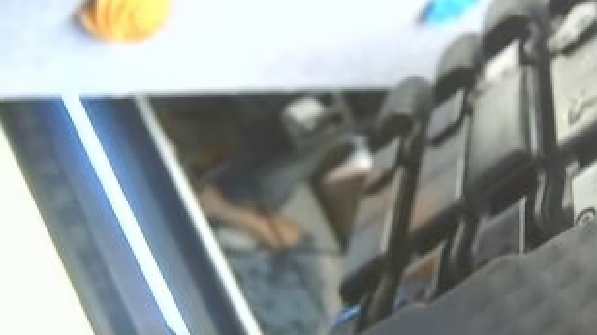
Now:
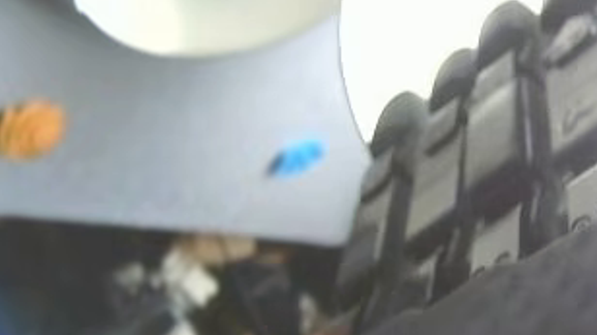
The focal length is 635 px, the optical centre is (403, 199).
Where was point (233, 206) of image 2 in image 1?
[383, 61]
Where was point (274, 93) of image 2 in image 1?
out of view
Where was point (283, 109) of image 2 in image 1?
out of view
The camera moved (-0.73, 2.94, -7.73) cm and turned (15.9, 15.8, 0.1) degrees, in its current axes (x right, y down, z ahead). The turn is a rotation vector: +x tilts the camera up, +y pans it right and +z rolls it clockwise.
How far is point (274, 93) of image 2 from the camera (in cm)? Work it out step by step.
In image 1: out of view, so can't triangulate
Depth by eye: about 48.7 cm
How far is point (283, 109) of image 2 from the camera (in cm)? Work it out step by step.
In image 1: out of view, so can't triangulate
Depth by eye: about 51.7 cm
